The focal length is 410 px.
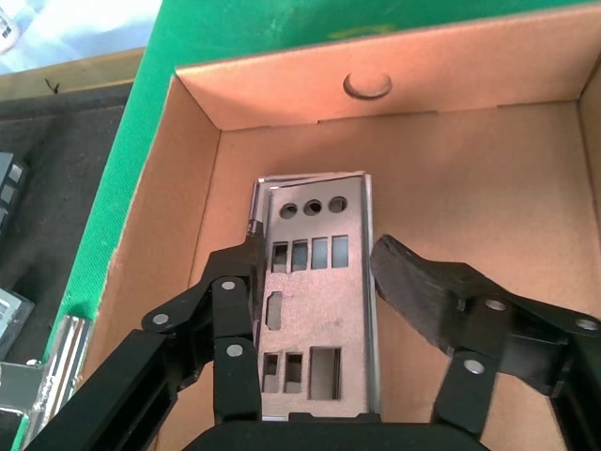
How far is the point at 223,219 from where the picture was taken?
20.8 centimetres

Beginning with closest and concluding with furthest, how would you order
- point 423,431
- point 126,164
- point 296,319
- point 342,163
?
point 423,431 < point 296,319 < point 342,163 < point 126,164

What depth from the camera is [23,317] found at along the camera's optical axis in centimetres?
31.4

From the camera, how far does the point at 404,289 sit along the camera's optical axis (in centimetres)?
13.9

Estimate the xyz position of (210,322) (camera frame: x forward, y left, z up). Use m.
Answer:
(0.115, 0.025, -0.028)

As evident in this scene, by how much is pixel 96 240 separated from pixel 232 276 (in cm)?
13.8

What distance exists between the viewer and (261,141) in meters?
0.22

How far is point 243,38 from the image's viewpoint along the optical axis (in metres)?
0.26

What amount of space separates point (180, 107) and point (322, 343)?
0.13m

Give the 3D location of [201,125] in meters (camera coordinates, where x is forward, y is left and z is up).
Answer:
(0.210, 0.051, 0.051)

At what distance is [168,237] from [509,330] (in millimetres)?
144

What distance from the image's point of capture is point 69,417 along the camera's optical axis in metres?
0.08

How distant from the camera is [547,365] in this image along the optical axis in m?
0.11

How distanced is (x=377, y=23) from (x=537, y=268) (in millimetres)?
158

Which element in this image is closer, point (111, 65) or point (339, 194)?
point (339, 194)

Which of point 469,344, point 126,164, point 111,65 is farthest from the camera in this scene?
point 111,65

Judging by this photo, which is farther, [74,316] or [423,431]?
[74,316]

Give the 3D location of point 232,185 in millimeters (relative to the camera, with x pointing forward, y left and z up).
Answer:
(214, 36, 21)

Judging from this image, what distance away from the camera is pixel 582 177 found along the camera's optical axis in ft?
0.54

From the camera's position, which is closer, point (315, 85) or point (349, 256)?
point (349, 256)

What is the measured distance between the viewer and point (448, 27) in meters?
0.15

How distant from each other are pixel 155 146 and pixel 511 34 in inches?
5.89

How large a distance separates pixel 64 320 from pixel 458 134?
0.716ft
